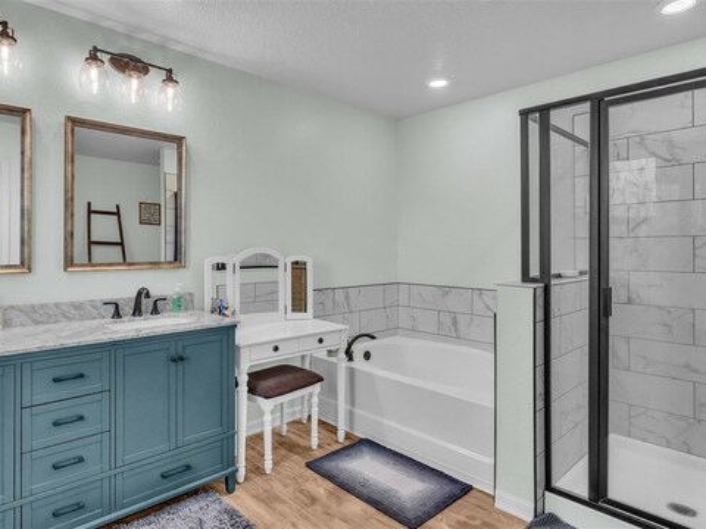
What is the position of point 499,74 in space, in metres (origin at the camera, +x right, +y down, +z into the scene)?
(0.97, -1.27, 3.09)

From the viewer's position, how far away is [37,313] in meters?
2.18

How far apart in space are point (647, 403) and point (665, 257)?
927 millimetres

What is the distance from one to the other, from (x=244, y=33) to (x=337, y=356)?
207 cm

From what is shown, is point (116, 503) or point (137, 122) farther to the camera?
point (137, 122)

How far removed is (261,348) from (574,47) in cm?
252

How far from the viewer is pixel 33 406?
5.83ft

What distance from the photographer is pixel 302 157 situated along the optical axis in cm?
342

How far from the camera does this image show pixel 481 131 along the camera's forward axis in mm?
3556

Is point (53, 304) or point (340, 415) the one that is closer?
point (53, 304)

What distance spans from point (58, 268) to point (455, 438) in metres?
2.39

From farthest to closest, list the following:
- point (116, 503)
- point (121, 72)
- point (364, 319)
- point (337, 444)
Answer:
point (364, 319) > point (337, 444) > point (121, 72) > point (116, 503)

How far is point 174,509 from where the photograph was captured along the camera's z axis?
88.3 inches

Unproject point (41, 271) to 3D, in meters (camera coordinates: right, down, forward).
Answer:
(-1.58, 0.03, 2.20)

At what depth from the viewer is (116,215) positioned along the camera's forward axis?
8.13ft

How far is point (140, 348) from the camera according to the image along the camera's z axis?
2072 millimetres

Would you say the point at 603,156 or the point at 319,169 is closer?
the point at 603,156

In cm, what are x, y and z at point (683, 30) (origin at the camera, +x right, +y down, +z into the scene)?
(176, -125, 253)

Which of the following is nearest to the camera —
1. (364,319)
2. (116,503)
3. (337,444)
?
(116,503)

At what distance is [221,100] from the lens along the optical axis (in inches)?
114

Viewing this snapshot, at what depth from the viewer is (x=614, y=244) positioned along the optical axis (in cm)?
241

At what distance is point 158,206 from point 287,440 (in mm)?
1786

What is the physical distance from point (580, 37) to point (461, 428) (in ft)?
7.56
